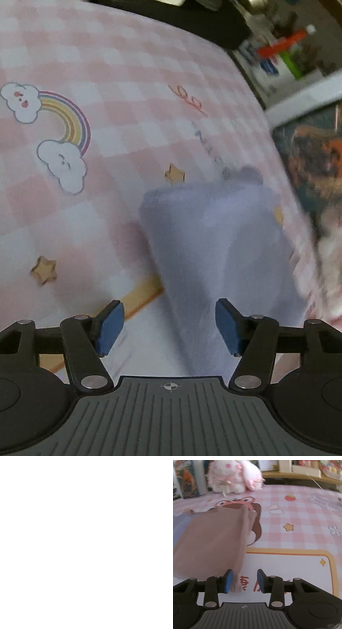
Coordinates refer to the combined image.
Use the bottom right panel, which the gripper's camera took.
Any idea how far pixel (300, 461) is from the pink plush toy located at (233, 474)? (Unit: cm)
28.6 centimetres
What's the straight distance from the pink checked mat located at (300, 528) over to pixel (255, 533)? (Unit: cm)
10.3 centimetres
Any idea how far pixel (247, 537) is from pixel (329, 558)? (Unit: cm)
18.0 centimetres
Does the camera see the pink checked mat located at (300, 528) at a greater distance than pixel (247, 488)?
nope
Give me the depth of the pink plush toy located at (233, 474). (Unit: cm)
32.8 centimetres
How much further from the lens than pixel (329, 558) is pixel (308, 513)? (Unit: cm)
8.6 centimetres
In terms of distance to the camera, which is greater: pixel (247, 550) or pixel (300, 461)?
pixel (300, 461)
